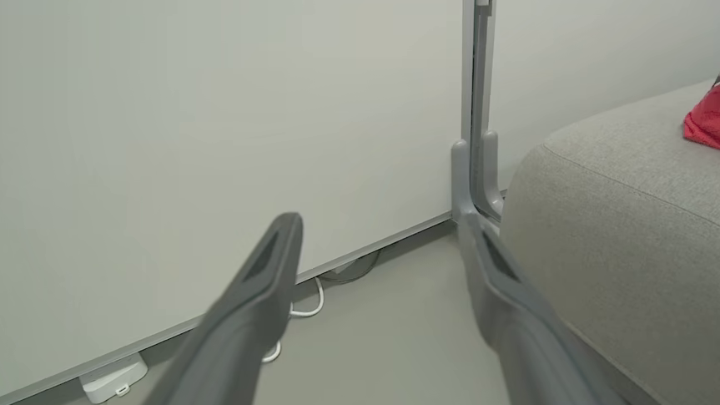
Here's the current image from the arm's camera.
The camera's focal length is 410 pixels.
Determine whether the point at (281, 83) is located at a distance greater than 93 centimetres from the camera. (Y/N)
N.
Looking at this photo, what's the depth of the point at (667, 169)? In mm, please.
Roughly 416 millimetres.
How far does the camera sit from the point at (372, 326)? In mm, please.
Somewhere near 747 millimetres.
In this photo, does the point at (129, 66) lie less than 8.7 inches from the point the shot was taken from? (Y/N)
N.
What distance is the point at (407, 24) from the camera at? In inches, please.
It's roughly 25.8 inches from the lens.
